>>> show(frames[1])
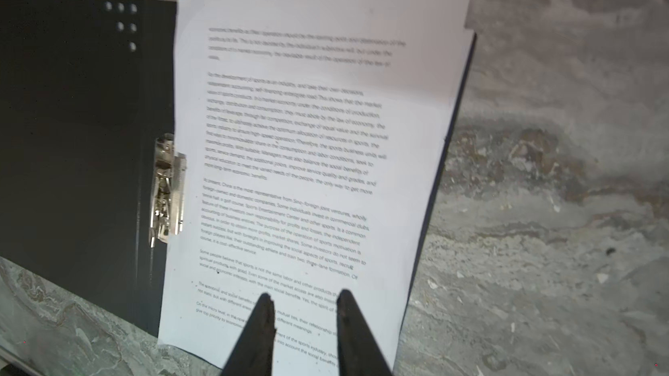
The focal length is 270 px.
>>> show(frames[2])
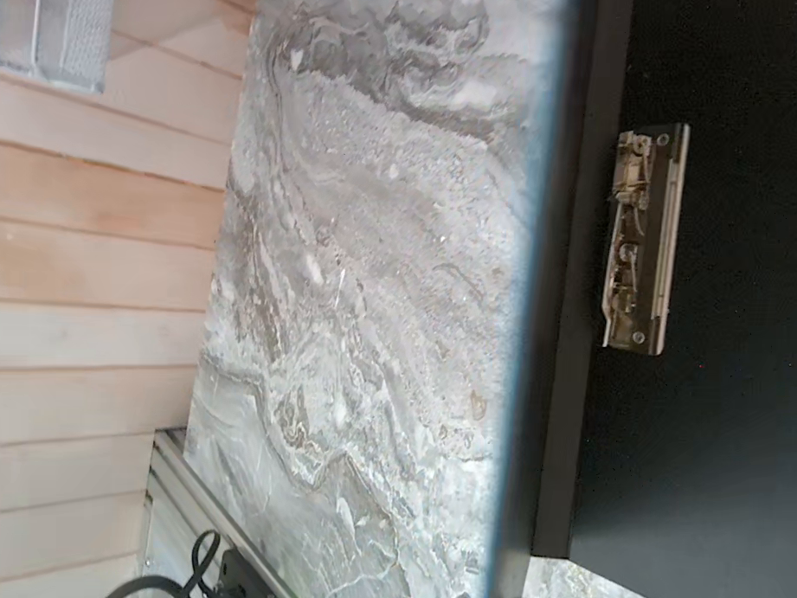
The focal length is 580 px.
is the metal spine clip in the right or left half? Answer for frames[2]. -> Right.
